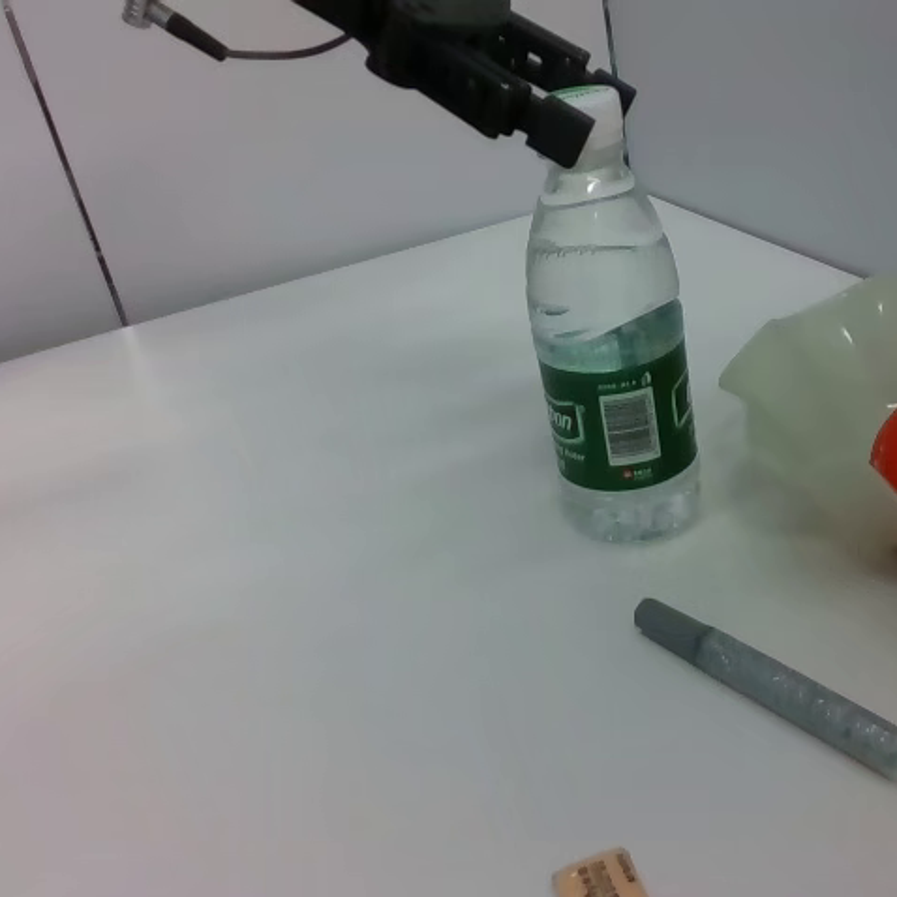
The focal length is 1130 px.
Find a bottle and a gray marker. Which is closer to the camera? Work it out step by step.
Bottle: at (608, 329), depth ≈ 42.3 cm
Gray marker: at (871, 740), depth ≈ 34.1 cm
Comparison: 34.1 < 42.3
Answer: gray marker
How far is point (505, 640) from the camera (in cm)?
42.5
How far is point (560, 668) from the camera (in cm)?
40.6
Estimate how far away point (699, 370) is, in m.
0.61
